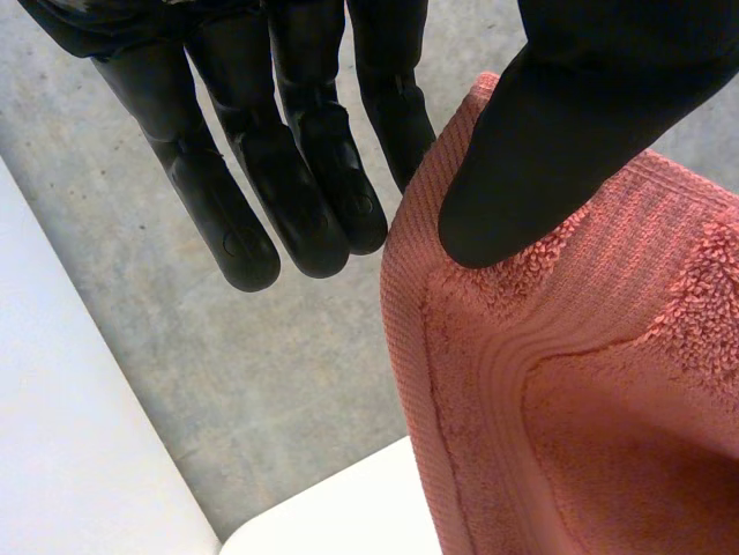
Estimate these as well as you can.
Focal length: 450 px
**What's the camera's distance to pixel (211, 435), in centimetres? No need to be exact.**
69 centimetres

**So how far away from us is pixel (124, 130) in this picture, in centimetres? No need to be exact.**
64 centimetres

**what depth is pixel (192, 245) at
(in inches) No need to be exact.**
26 inches

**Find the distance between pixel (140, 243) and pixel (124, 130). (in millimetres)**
163 millimetres

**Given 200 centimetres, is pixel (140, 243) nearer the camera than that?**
yep

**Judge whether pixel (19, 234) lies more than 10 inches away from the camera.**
yep

